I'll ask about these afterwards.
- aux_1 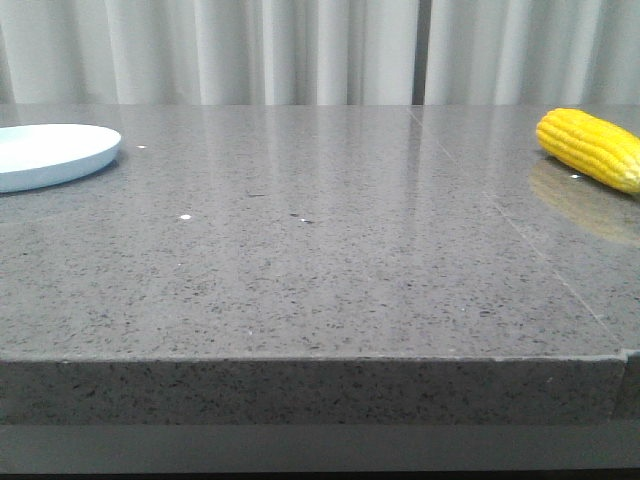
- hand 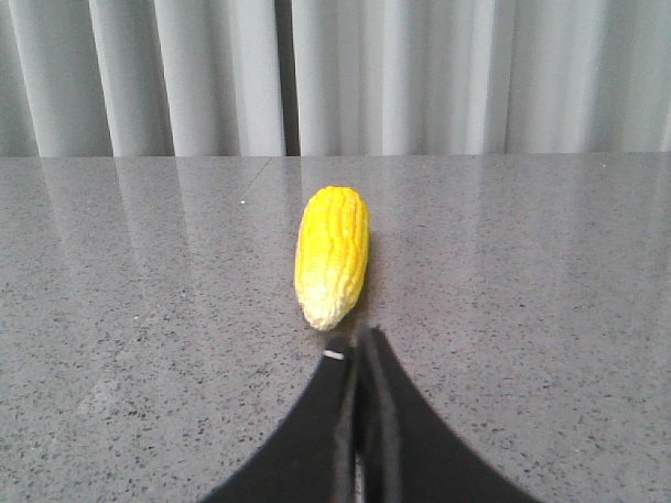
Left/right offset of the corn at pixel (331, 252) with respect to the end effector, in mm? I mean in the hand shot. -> left: 16 mm
